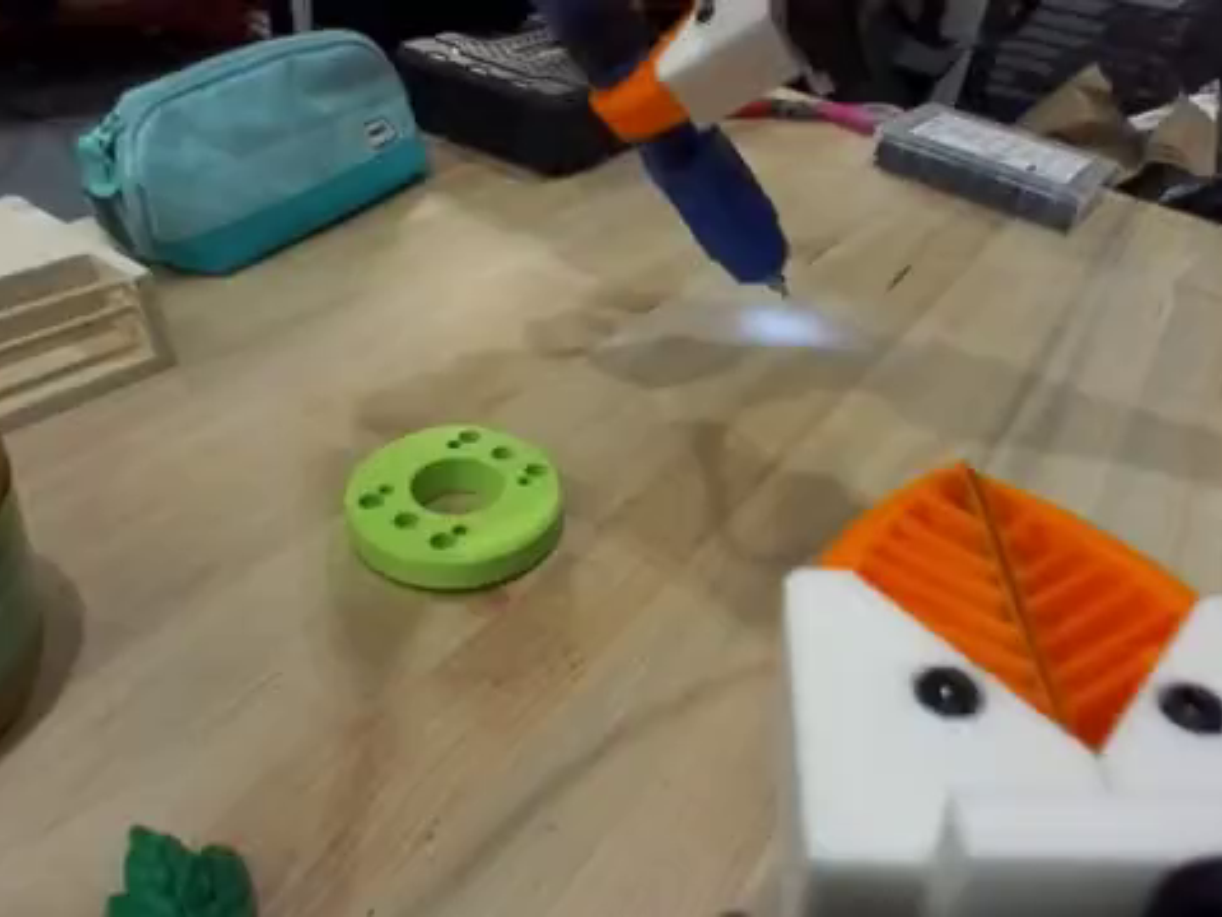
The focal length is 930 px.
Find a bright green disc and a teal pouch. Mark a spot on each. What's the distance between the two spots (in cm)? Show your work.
Bright green disc: pixel (464, 469), depth: about 40.8 cm
Teal pouch: pixel (255, 143), depth: about 54.1 cm
Offset in the image plane: about 24.9 cm
Depth offset = 54.1 - 40.8 = 13.3 cm
Distance = sqrt(offset in the image plane^2 + depth offset^2) = sqrt(24.9^2 + 13.3^2) = 28.2 cm
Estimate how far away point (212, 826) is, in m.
0.283
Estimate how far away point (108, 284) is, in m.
0.429
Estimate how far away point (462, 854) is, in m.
0.288
